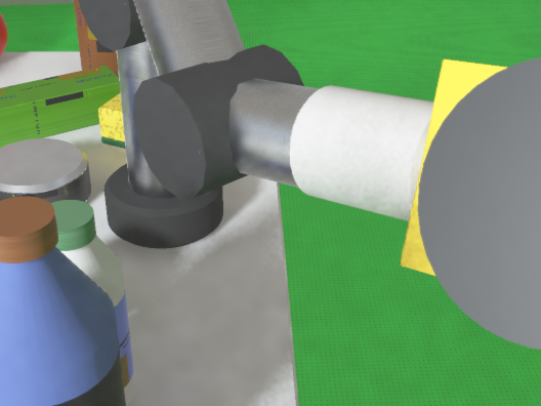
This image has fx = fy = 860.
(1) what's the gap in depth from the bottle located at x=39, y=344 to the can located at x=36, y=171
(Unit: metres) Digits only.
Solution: 0.323
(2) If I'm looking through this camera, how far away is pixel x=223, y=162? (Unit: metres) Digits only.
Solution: 0.456
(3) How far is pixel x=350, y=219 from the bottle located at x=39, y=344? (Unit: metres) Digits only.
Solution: 1.711
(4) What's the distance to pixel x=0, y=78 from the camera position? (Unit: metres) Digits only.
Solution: 0.907
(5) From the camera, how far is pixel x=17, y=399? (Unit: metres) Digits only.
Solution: 0.356
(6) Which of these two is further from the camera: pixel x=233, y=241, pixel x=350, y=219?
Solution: pixel x=350, y=219
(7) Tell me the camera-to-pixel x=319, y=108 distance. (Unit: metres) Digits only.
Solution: 0.418
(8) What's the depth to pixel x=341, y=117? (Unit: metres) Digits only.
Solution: 0.408
